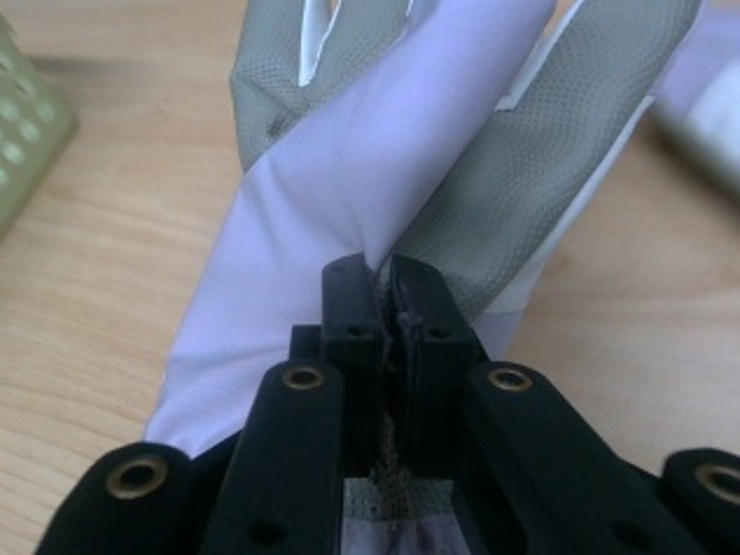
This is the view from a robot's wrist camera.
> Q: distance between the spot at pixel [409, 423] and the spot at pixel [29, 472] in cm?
From the spot at pixel [409, 423] to the spot at pixel [29, 472] it is 18.0 cm.
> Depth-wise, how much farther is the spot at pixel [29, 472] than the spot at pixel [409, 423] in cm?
The difference in camera distance, the spot at pixel [29, 472] minus the spot at pixel [409, 423], is 10.5 cm.
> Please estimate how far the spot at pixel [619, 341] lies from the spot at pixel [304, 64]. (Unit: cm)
Measured point to point, the spot at pixel [619, 341] and the spot at pixel [304, 64] are 13.3 cm apart.
